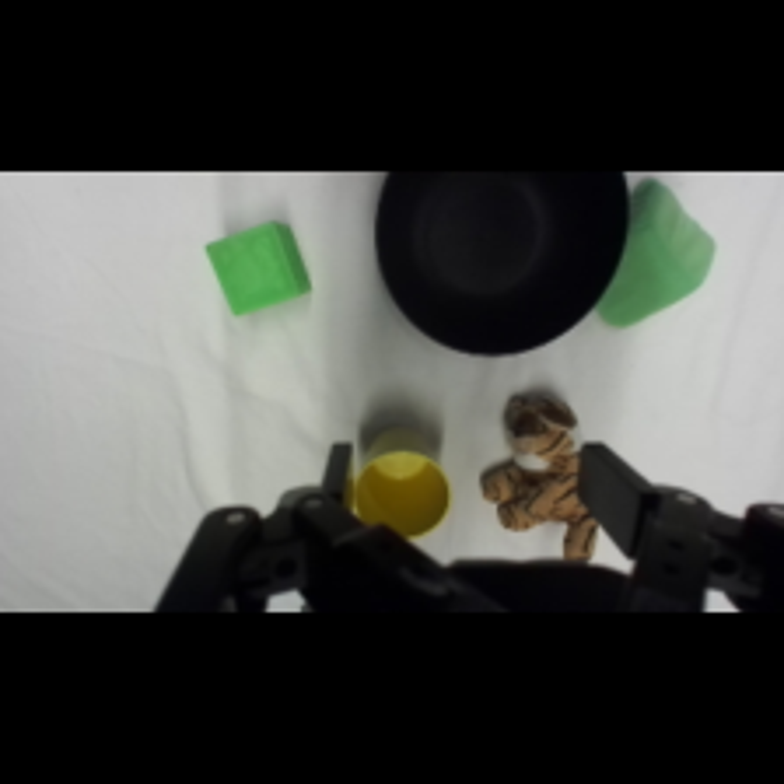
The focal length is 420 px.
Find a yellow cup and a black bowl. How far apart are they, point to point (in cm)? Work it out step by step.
Yellow cup: pixel (400, 495), depth ≈ 39.5 cm
Black bowl: pixel (502, 253), depth ≈ 35.4 cm
Gap in the image plane ≈ 22.8 cm
Depth gap = 39.5 − 35.4 = 4.1 cm
Straight-line distance = √(gap in the image plane² + depth gap²) = √(22.8² + 4.1²) = 23.2 cm
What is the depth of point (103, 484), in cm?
43.1
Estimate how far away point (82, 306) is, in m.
0.378
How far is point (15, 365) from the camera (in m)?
0.395
